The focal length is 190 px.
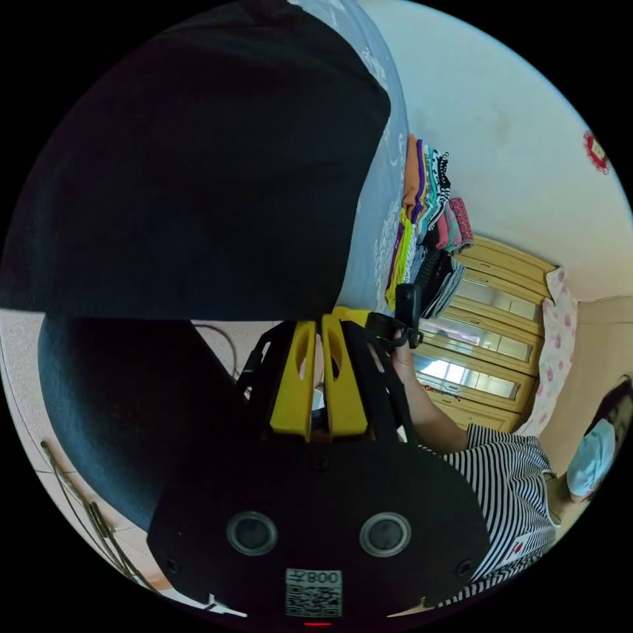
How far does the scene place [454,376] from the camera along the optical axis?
82.34 inches

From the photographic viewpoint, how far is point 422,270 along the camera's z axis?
1413 millimetres

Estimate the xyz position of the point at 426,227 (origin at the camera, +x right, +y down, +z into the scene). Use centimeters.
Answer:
(79.5, -69.2, 111.9)

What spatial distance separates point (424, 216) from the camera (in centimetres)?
96.0

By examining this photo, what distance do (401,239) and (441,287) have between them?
2.499 feet

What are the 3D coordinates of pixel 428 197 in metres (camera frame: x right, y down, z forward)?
(0.644, -0.726, 0.819)

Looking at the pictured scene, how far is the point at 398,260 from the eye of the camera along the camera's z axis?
3.126 ft

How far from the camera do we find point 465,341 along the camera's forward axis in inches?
78.93

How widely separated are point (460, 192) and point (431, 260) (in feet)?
2.718

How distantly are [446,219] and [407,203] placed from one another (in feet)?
2.587

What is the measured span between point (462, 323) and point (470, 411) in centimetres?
119.4

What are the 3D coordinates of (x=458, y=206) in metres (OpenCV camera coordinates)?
(1.322, -1.096, 1.237)

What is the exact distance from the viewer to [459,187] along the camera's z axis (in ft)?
3.721

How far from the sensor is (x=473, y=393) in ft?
5.987

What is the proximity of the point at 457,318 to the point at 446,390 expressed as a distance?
1.001 meters

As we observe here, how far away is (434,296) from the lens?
141.1 cm

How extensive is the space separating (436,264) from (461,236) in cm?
38.9

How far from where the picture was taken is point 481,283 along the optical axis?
1.759m
